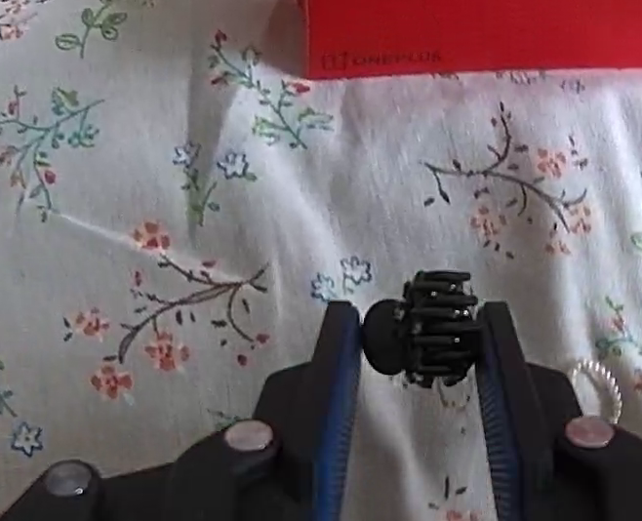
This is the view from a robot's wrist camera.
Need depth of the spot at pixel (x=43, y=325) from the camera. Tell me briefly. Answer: Roughly 16 cm.
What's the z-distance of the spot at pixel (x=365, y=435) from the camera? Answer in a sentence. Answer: It's roughly 15 cm from the lens.
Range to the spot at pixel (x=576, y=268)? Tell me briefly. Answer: Maybe 17 cm.
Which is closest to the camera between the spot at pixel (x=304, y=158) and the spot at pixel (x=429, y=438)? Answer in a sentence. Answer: That would be the spot at pixel (x=429, y=438).
